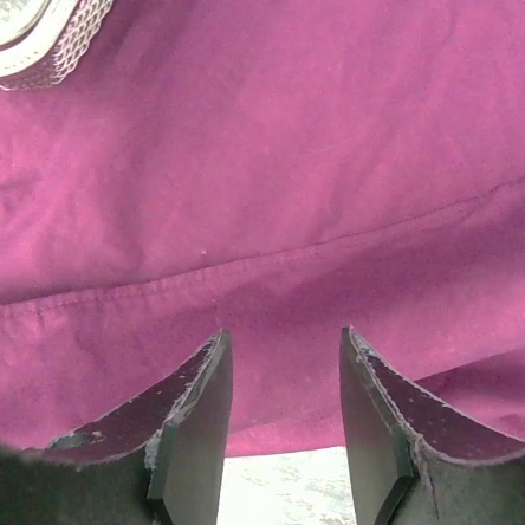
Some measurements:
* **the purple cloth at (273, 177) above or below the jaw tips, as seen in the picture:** above
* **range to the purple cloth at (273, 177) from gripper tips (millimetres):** 122
